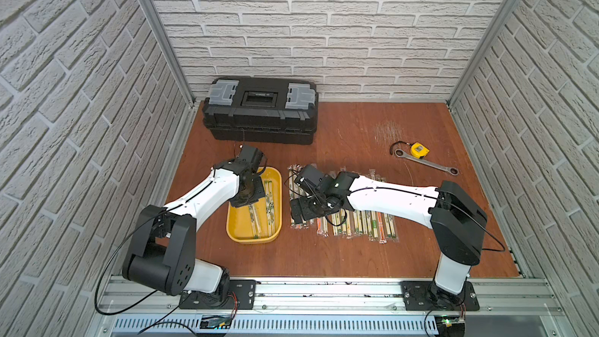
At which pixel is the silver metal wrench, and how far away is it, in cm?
(401, 153), 105.3 cm
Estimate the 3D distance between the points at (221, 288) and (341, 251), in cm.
35.4
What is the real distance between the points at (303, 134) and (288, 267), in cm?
42.6
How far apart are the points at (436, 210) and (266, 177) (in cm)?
61.6
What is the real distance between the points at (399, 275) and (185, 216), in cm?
64.0
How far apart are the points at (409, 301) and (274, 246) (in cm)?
40.4
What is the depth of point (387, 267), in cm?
80.8
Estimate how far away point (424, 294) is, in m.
0.753
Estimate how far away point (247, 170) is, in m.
0.670
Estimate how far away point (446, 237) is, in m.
0.461
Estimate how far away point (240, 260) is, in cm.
81.6
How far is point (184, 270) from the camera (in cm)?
44.5
